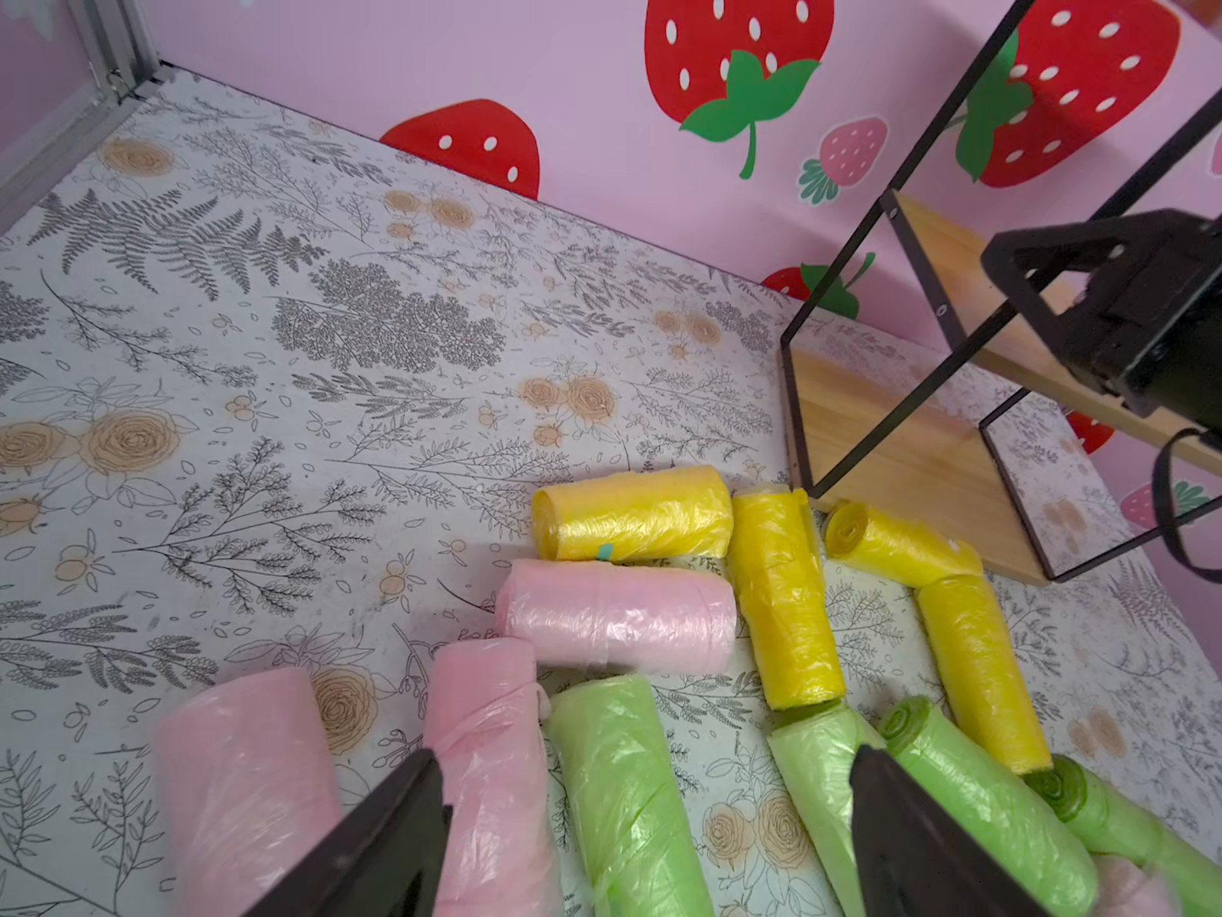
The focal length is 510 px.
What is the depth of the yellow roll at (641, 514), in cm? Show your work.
Actual span ≈ 13.3 cm
Endpoints: (532, 519), (731, 510)
Span in the image = √((731 - 532)² + (519 - 510)²) = 199 px
Distance = focal length × actual span / span in the image = 510 × 13.3 / 199 = 34.1 cm
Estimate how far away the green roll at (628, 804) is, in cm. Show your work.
Actual span ≈ 5.2 cm
Endpoints: (572, 820), (678, 791)
Span in the image = √((678 - 572)² + (820 - 791)²) = 110 px
Distance = focal length × actual span / span in the image = 510 × 5.2 / 110 = 24.1 cm
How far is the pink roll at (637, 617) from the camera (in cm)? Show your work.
Actual span ≈ 13.8 cm
Endpoints: (497, 607), (736, 625)
Span in the image = √((736 - 497)² + (625 - 607)²) = 240 px
Distance = focal length × actual span / span in the image = 510 × 13.8 / 240 = 29.3 cm
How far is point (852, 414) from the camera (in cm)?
50.7
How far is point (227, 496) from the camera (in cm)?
28.4
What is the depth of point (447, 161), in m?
0.501
